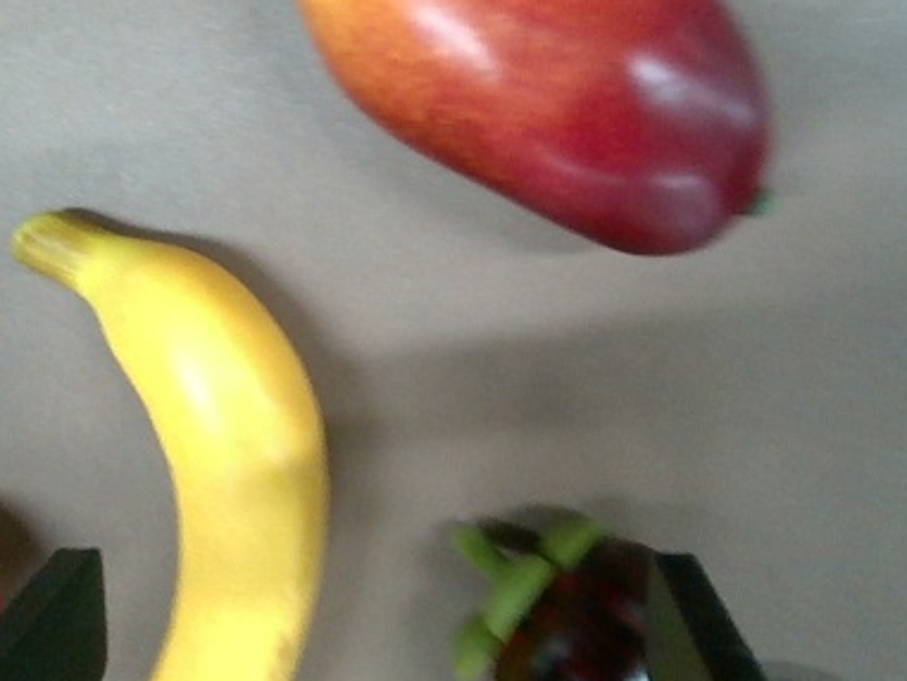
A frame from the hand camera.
If this image were projected onto a see-through screen, is the banana at column 224, row 479 on the left or right for viewers on the projector's side?
left
Between the banana at column 224, row 479 and the image centre, which has the larger pixel x-coordinate, the object or the centre?
the centre
